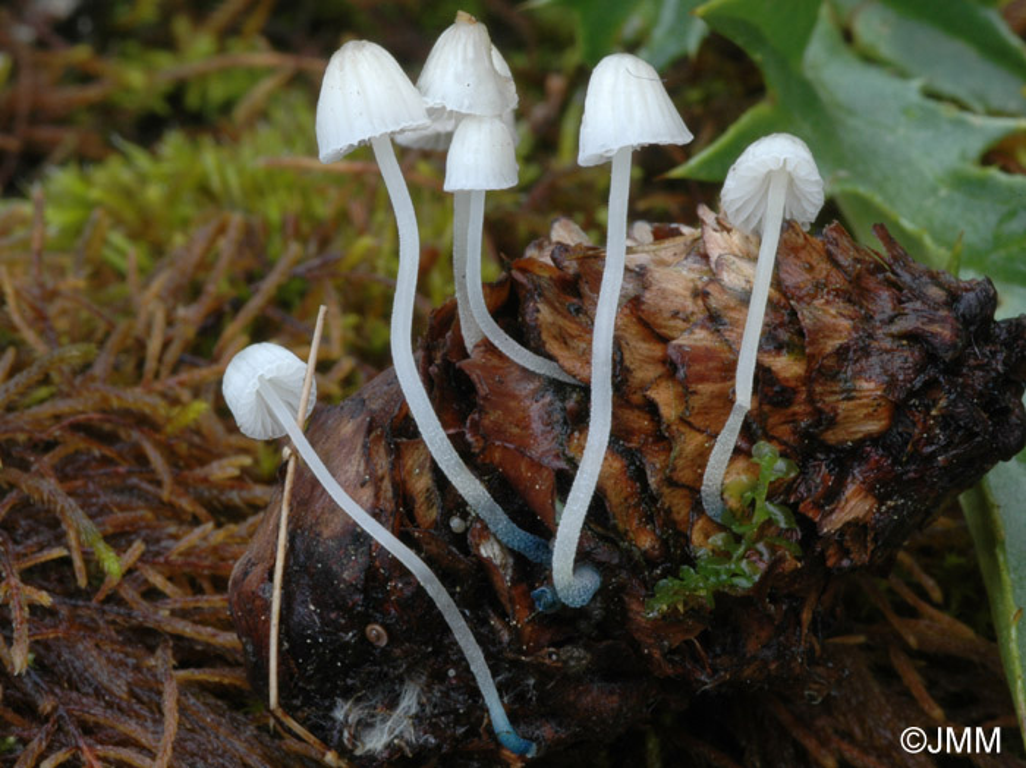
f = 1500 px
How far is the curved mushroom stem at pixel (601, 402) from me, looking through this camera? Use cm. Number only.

12.4

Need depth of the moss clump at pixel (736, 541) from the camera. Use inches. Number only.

5.0

